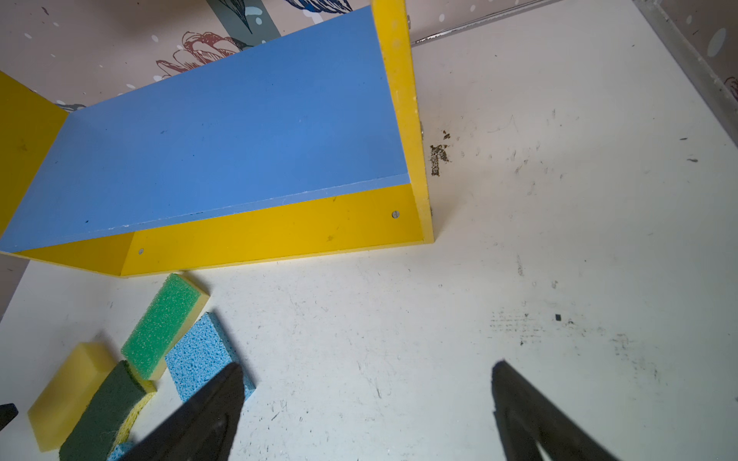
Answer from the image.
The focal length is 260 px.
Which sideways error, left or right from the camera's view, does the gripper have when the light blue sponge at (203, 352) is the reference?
Right.
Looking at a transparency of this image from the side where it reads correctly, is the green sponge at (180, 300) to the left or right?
Left.
